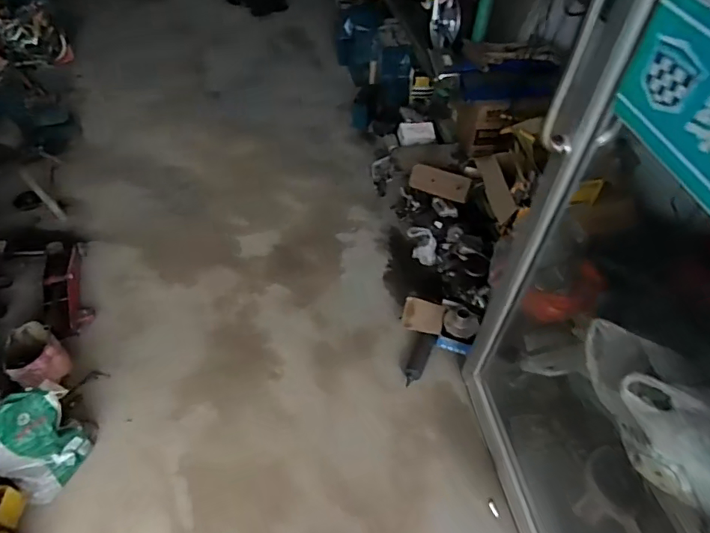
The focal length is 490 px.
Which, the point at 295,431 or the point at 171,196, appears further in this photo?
the point at 171,196

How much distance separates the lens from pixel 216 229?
70.69 inches

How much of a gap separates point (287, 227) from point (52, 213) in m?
0.83

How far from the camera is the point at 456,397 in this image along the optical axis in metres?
1.44

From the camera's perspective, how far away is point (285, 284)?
1.70 metres

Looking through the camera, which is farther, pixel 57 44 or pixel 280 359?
pixel 57 44

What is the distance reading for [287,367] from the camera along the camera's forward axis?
151.9cm

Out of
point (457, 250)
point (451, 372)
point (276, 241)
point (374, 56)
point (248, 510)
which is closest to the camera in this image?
point (248, 510)

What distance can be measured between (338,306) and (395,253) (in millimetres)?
294

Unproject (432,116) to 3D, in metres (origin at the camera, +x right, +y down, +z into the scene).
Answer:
(0.312, -0.601, 1.929)

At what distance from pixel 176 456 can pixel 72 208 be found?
1050mm

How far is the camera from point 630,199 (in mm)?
1321

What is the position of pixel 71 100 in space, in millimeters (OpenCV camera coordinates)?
(-1212, -709, 2122)

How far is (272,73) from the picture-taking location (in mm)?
2468

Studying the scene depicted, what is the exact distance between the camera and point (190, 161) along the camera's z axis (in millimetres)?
1947

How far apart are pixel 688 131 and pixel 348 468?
3.661 ft

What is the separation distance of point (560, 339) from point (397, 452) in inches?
21.72

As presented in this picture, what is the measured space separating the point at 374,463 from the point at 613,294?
81.1cm

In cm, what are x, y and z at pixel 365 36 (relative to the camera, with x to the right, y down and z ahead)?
(4.6, -101.3, 212.7)

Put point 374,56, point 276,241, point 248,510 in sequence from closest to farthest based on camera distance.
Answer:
point 248,510 < point 276,241 < point 374,56

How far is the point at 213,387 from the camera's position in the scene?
146.7cm

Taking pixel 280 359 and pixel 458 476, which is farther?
pixel 280 359

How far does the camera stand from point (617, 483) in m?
1.07
